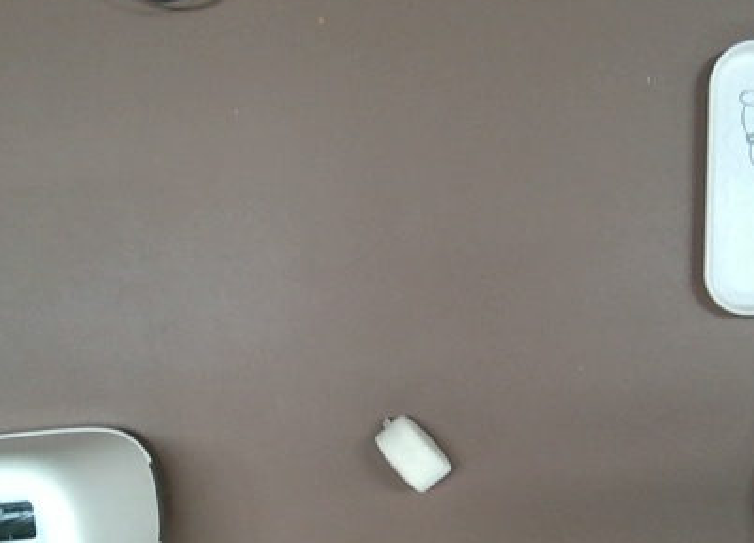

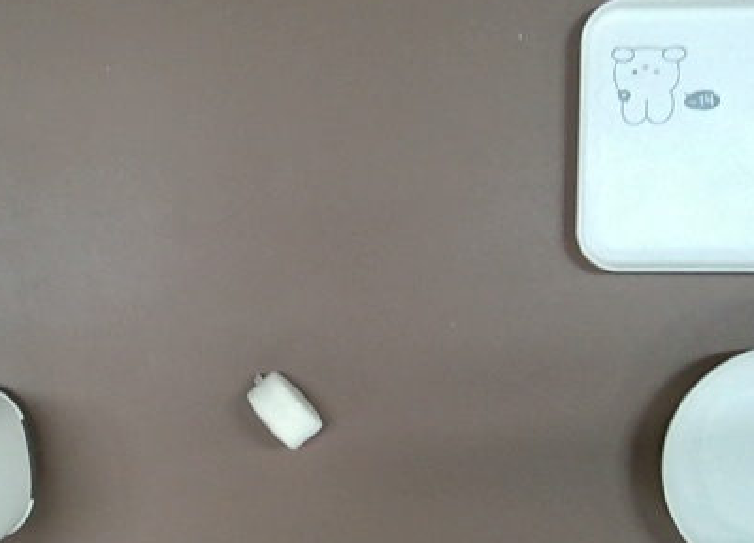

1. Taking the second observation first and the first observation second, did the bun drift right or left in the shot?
right
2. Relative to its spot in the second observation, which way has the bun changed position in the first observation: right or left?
right
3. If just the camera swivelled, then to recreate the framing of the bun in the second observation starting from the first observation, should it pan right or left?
right
